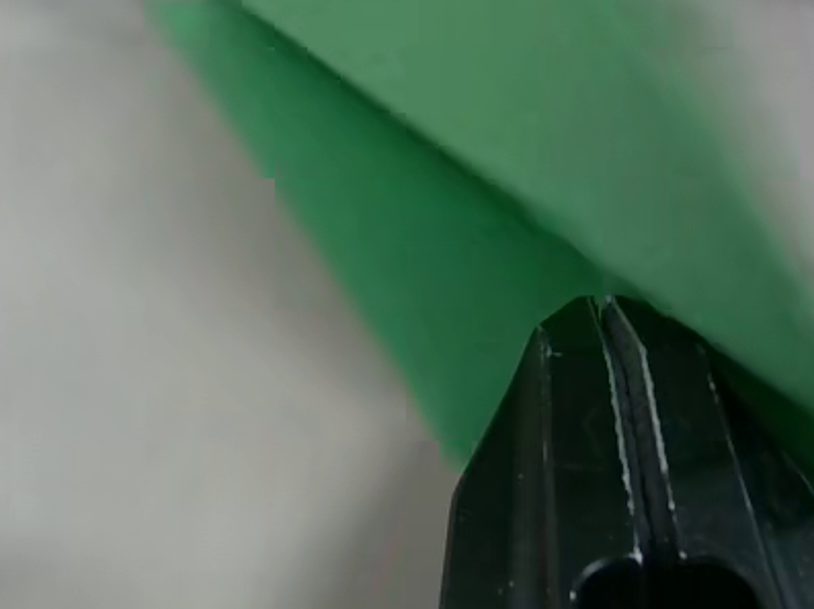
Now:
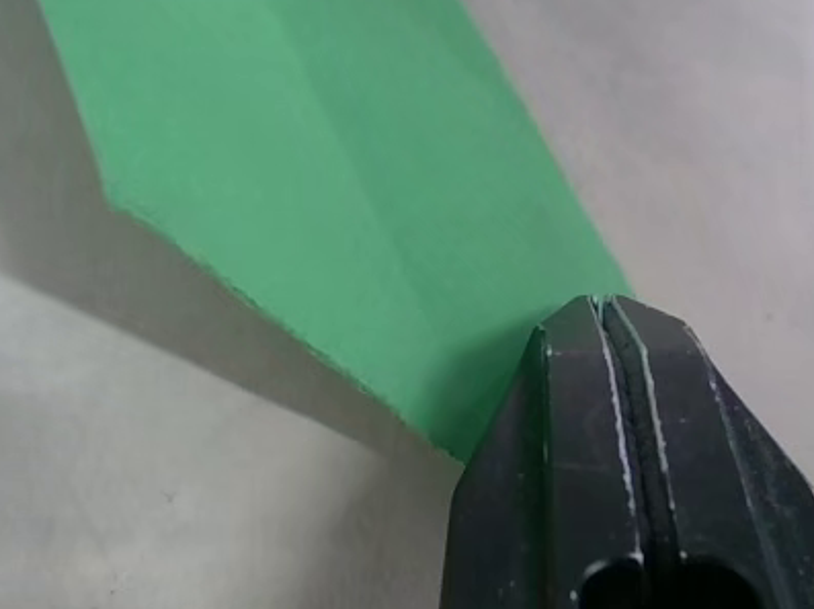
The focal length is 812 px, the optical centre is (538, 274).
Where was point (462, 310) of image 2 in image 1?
hidden
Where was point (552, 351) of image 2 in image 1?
on the gripper
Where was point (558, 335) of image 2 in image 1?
on the gripper
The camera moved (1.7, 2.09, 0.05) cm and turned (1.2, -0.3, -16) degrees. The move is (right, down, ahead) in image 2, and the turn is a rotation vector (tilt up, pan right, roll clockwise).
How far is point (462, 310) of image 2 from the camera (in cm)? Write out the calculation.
Same point in image 1: hidden, so can't triangulate
Estimated depth ≈ 9.6 cm
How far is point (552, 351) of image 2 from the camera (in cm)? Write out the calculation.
Same point in image 1: it moves with the camera, so can't triangulate
Estimated depth ≈ 7.7 cm
